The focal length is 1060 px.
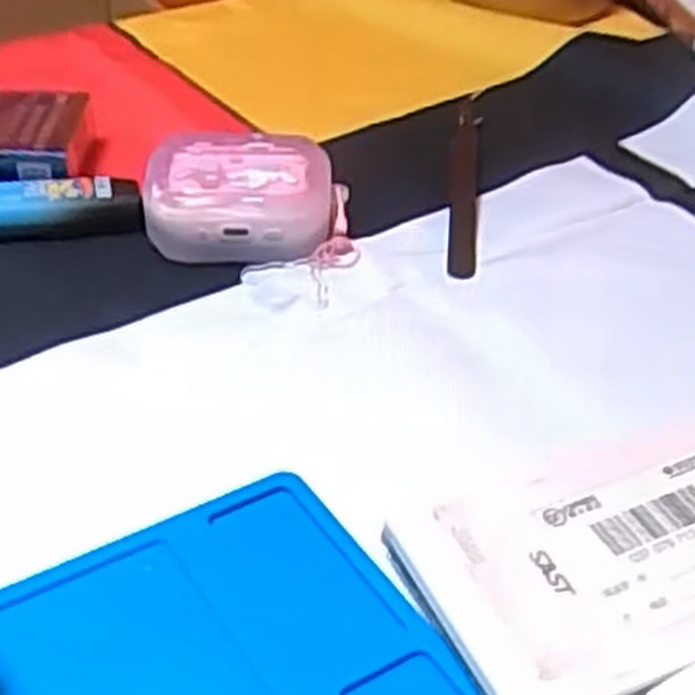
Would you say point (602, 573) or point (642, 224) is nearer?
point (602, 573)

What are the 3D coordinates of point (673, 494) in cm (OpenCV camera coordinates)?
(8.6, 3.9, 27.6)

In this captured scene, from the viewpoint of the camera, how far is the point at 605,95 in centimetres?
48.4

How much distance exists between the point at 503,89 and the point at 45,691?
357mm

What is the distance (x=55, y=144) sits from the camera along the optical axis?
0.403m

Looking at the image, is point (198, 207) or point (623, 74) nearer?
point (198, 207)

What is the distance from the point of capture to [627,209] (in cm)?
41.6

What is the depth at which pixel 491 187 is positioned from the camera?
42.3 cm

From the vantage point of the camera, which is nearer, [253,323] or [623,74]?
[253,323]

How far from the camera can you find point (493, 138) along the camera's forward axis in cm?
45.9

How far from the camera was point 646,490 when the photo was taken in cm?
27.6

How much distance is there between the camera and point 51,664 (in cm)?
24.1

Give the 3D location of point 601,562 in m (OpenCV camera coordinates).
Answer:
(0.062, 0.053, 0.255)

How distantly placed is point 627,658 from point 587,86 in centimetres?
32.5

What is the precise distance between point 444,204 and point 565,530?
0.179 metres

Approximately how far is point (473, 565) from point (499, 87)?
0.307 meters

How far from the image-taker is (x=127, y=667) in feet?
0.797

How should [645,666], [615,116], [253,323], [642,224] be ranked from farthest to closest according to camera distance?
[615,116] → [642,224] → [253,323] → [645,666]

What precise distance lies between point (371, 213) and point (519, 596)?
18.9 centimetres

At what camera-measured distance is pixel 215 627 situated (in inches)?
9.90

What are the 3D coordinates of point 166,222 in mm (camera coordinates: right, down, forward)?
(-62, -42, 371)

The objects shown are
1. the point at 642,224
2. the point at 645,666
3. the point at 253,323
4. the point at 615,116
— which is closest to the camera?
the point at 645,666

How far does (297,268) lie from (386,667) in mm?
166
